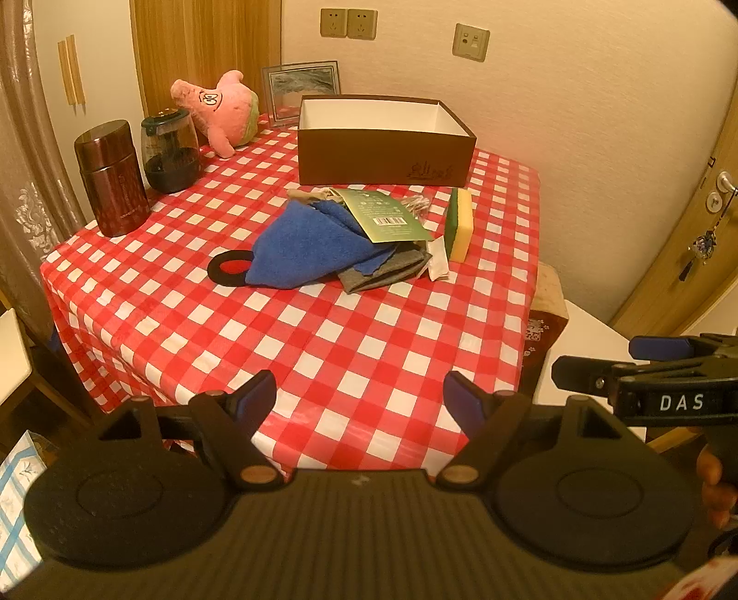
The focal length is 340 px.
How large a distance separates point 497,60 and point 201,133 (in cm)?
75.8

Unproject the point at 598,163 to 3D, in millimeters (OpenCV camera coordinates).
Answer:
(624, -339, 692)

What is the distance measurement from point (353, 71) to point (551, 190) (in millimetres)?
649

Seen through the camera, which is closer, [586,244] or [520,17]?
[520,17]

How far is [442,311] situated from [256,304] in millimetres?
243

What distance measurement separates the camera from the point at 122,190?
1.552ft

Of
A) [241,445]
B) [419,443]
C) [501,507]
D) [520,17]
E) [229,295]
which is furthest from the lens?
[520,17]

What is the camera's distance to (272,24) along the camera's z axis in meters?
0.755

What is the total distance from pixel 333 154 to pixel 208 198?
10.02 inches

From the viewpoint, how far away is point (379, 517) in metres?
0.049

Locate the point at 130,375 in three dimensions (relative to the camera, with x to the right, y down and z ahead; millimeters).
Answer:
(-337, 121, 414)

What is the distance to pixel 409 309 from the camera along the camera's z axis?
44.2cm

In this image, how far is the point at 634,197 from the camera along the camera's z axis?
68.8 centimetres

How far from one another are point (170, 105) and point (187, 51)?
0.135 m

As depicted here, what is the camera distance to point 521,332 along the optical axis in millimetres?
423

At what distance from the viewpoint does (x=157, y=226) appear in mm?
538

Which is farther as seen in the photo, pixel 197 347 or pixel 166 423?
pixel 197 347

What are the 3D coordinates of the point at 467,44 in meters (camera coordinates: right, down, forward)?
(0.265, -0.613, 0.657)

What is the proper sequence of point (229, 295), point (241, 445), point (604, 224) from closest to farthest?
point (241, 445), point (229, 295), point (604, 224)

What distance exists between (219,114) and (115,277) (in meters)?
0.433

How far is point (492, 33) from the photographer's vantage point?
1.992 feet

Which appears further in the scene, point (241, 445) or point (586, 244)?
point (586, 244)

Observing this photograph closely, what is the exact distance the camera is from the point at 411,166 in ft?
2.073
